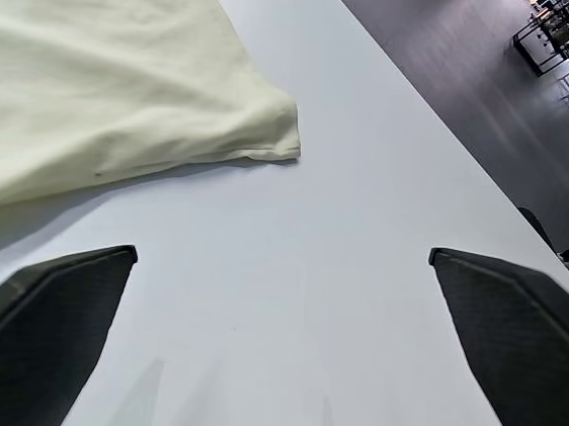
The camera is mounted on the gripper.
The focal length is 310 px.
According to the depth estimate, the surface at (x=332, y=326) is 0.20 metres from the camera.
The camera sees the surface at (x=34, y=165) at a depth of 0.14 metres.
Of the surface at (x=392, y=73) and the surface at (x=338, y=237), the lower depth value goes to the surface at (x=338, y=237).
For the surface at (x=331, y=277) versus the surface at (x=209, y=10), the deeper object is the surface at (x=209, y=10).
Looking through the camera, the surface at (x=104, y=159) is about 0.16 metres away.
